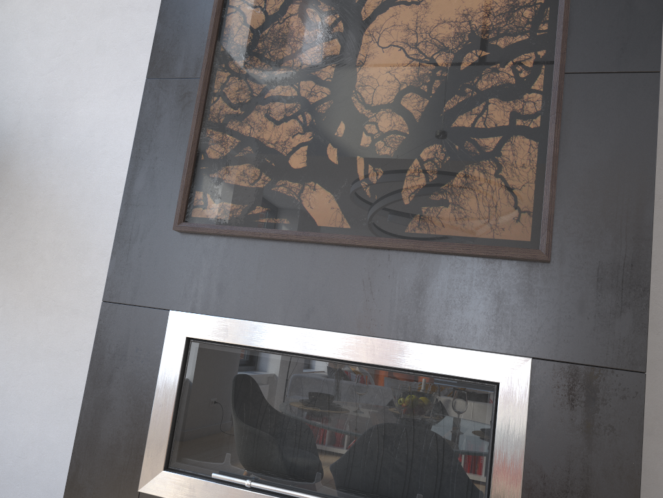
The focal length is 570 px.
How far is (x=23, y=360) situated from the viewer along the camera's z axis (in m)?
2.20

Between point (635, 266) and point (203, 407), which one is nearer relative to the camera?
point (635, 266)

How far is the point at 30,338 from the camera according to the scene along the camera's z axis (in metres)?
2.21

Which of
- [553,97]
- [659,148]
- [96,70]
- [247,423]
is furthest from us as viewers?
[96,70]

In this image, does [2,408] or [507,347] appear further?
[2,408]

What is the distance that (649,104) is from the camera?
141cm

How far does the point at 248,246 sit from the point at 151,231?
336 millimetres

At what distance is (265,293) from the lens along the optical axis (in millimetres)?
1613

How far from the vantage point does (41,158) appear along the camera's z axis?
2.36 metres

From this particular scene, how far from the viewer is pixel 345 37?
1675 millimetres

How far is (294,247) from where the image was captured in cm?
161

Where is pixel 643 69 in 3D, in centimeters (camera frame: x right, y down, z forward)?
(78, -45, 143)

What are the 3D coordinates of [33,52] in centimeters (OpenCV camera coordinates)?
(-129, -85, 249)

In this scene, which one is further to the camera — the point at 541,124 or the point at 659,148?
the point at 659,148

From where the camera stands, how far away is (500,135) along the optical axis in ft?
4.88

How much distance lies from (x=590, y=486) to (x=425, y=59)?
45.0 inches

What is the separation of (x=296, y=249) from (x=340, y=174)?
0.24 m

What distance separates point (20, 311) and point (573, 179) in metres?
2.04

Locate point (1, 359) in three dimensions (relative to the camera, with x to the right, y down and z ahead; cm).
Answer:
(-128, 43, 223)

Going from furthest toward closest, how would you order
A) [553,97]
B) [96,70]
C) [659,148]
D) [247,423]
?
1. [96,70]
2. [659,148]
3. [247,423]
4. [553,97]

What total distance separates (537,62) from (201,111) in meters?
0.97

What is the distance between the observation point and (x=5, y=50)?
8.35 feet

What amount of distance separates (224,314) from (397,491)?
66 centimetres
